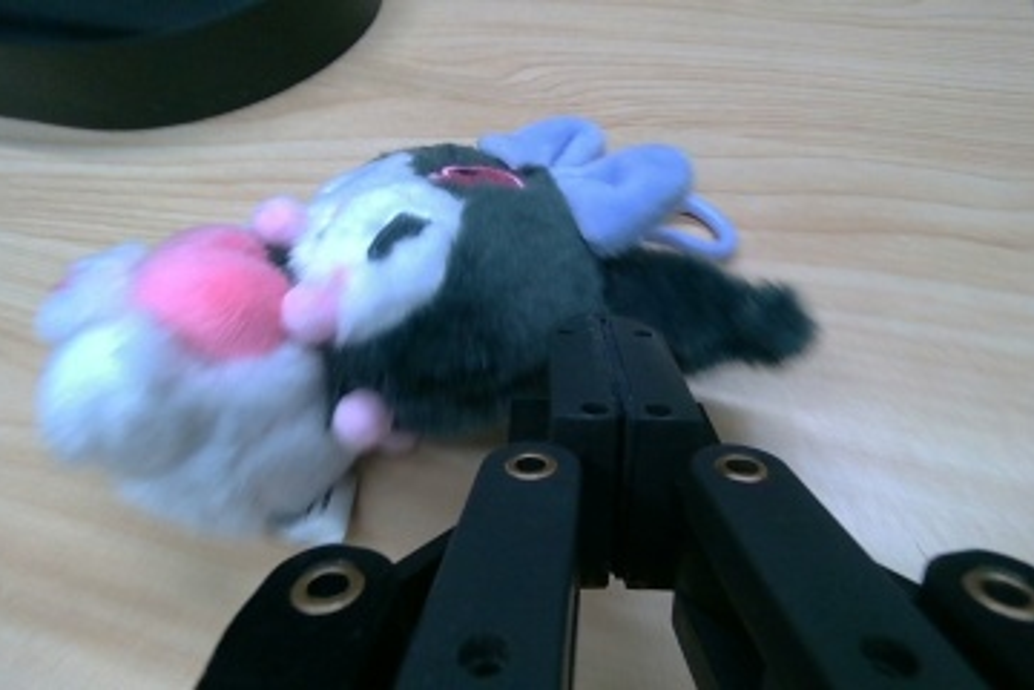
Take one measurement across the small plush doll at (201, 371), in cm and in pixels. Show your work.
Actual size ≈ 6.0 cm
Edges: (43, 304), (370, 444)
Size in pixels = √((370 - 43)² + (444 - 304)²) = 356 px
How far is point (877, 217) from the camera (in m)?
0.170
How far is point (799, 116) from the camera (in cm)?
19.6
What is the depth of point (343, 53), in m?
0.231
